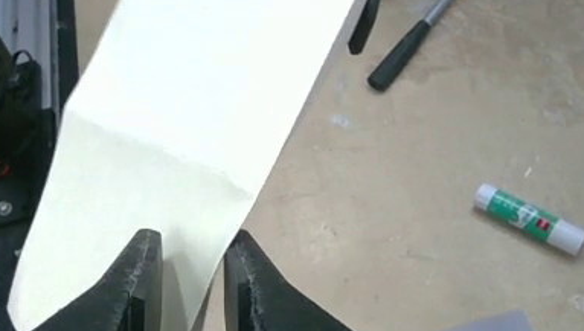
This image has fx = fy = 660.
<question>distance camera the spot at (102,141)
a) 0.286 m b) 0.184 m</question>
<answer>b</answer>
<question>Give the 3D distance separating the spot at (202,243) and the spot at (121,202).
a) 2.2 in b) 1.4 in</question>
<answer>b</answer>
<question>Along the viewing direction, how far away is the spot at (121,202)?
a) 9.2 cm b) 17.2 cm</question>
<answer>b</answer>
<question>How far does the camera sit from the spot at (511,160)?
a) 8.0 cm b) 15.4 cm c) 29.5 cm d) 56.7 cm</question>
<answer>d</answer>
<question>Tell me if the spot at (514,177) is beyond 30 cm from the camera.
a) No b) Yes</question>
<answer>b</answer>
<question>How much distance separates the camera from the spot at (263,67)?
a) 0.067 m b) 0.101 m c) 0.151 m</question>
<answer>c</answer>
